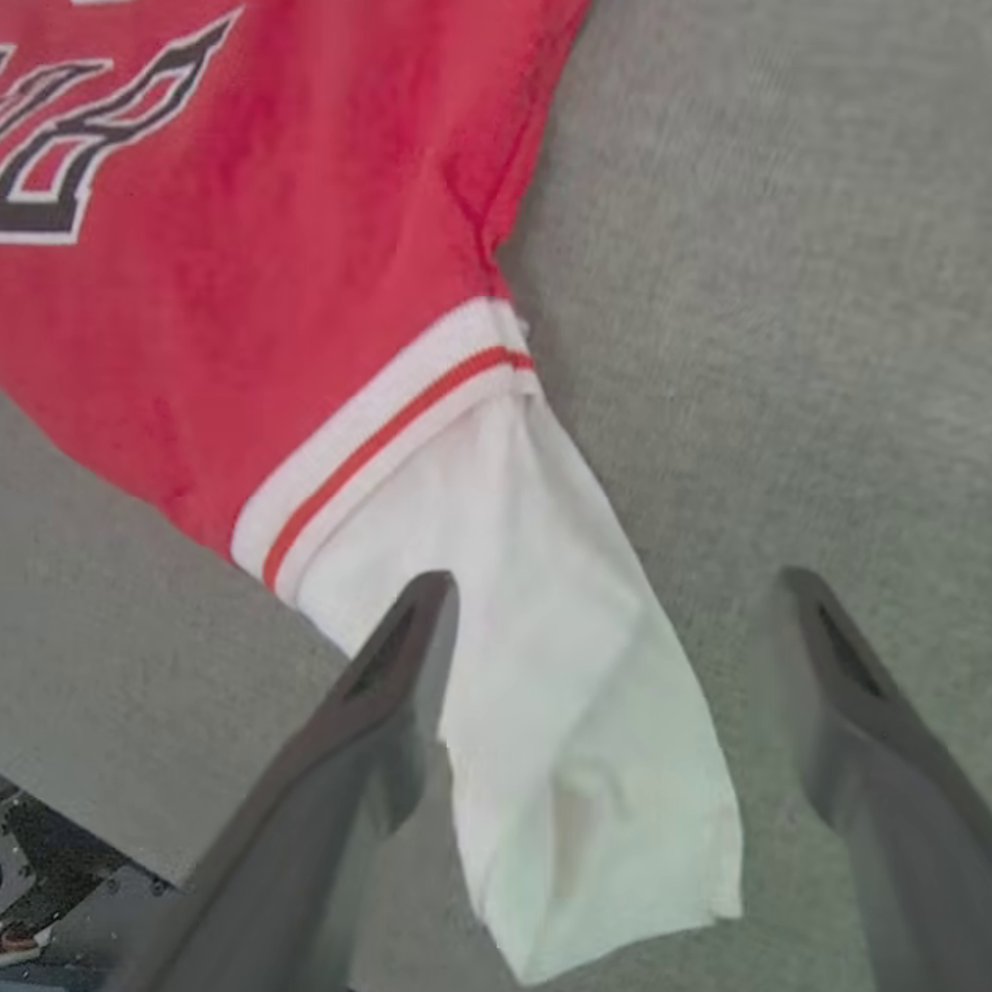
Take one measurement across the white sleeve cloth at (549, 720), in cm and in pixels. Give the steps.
Physical size ≈ 10.3 cm
Opposite edges: (403, 466), (670, 931)
Apparent size = √((670 − 403)² + (931 − 466)²) = 536 px
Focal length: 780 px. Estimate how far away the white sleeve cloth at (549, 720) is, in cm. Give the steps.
Distance = focal length × physical size / apparent size = 780 × 10.3 / 536 = 15.0 cm
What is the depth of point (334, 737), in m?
0.077
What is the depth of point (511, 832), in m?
0.134
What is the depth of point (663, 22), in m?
0.163
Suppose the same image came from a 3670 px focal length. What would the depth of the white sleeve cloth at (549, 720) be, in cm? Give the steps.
Distance = focal length × physical size / apparent size = 3670 × 10.3 / 536 = 70.5 cm
